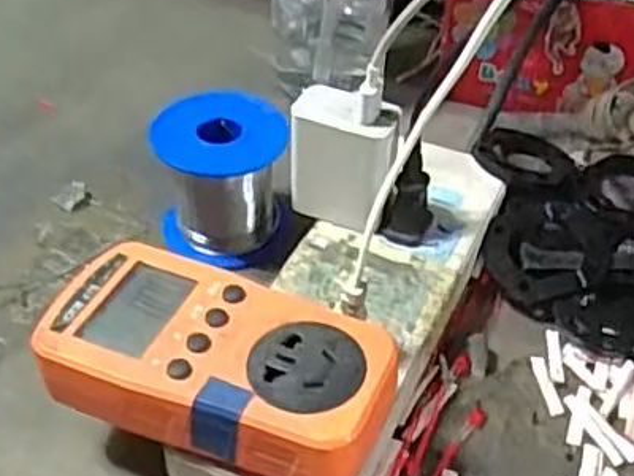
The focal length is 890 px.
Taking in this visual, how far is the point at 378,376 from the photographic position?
318 mm

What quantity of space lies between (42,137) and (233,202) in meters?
0.158

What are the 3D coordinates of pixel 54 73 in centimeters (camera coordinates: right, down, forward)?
(-17.7, -11.1, 60.8)

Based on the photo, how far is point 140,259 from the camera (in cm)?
36.7

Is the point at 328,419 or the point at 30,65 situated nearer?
the point at 328,419

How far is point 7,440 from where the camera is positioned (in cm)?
37.9

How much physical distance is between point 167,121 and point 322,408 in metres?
0.203

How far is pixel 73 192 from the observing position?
50.6 centimetres

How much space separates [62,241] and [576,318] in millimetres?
269

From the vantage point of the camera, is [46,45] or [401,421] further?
[46,45]

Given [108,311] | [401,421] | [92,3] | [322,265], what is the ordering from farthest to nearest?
[92,3] > [322,265] > [401,421] > [108,311]

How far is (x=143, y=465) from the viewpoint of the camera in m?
0.361

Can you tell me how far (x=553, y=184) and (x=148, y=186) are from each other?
9.03 inches

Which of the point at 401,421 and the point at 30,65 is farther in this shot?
the point at 30,65

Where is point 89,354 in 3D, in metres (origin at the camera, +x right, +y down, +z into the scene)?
(-0.083, 0.042, 0.325)

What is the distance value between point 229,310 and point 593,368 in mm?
178

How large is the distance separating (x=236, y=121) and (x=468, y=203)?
0.418ft

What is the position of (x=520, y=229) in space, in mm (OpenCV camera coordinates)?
(106, -5, 460)

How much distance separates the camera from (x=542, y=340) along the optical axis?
1.407 feet

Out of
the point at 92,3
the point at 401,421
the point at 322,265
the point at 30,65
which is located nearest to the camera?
the point at 401,421

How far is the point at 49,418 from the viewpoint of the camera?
1.259 feet

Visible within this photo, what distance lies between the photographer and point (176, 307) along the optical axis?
13.57 inches

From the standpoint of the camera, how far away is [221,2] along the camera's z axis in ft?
2.350
